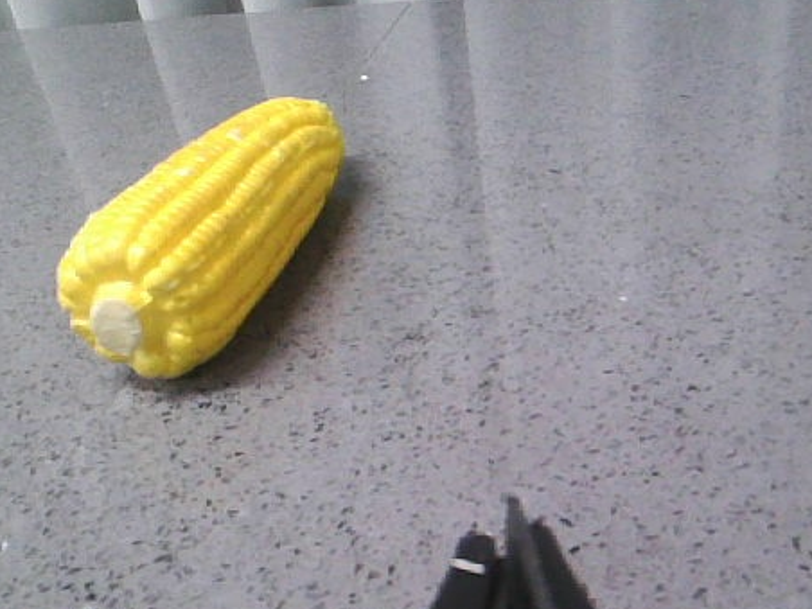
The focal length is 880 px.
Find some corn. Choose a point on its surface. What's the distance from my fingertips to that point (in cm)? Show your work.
Where the fingertips would meet: pixel (516, 599), depth ≈ 11.7 cm
Corn: pixel (166, 268), depth ≈ 23.6 cm
Ahead = object depth − fingertip depth = 23.6 − 11.7 = 11.9 cm
Right of the fingertips ≈ -9.0 cm
Down from the fingertips ≈ -5.5 cm
Straight-line distance = √(ahead² + right² + down²) = √(11.9² + (-9.0)² + (-5.5)²) = 15.9 cm
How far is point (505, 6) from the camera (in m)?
0.648
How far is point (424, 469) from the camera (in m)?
0.220
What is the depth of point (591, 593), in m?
0.183
